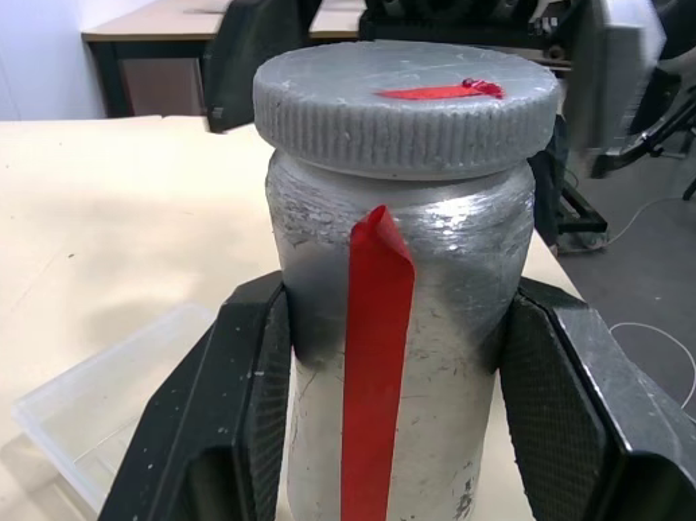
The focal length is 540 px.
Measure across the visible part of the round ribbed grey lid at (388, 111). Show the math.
Physical size ~ 4.3 cm
Edges: (255, 111), (556, 111)
Size in pixels = 556 - 255 = 301 px
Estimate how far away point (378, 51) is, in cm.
9.8
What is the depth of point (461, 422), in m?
0.091
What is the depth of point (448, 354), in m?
0.082
